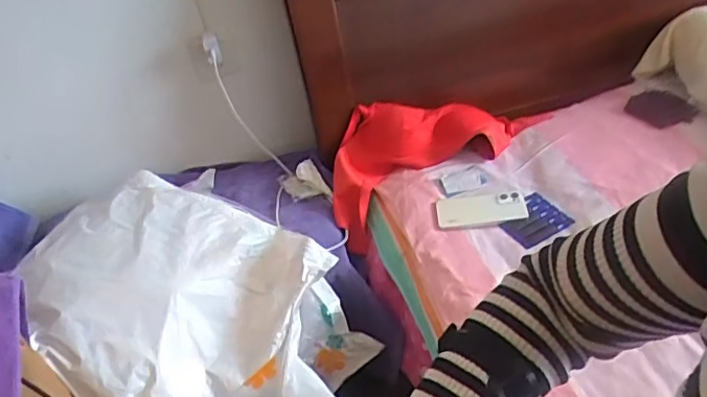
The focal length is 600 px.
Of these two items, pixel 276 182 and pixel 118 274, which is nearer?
pixel 118 274

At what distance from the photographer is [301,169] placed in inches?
48.50

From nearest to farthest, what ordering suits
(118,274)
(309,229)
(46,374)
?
(46,374), (118,274), (309,229)

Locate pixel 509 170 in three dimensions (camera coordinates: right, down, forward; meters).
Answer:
(0.299, -0.053, 1.141)

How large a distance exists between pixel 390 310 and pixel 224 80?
60.6cm

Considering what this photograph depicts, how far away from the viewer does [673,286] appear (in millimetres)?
360

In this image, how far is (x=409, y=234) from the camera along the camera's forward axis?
1.050m

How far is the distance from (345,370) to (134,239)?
442 mm

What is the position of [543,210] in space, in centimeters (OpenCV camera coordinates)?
(33.3, 2.1, 104.5)

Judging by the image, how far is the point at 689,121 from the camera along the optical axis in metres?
1.169

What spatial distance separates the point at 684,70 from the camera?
1198 mm

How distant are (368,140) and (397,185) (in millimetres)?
109

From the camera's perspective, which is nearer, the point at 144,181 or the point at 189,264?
the point at 189,264

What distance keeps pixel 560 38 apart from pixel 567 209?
0.419m

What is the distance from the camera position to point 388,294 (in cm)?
108.7

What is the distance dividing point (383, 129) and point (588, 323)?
80.0cm

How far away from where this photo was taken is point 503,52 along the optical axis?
48.07 inches

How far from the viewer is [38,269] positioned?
1.056 metres

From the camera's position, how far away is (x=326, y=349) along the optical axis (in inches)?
40.71

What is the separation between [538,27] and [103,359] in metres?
1.023

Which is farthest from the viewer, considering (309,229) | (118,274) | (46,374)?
(309,229)

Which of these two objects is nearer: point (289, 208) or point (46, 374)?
point (46, 374)

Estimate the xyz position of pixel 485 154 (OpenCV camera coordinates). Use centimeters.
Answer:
(25.7, -8.7, 116.0)
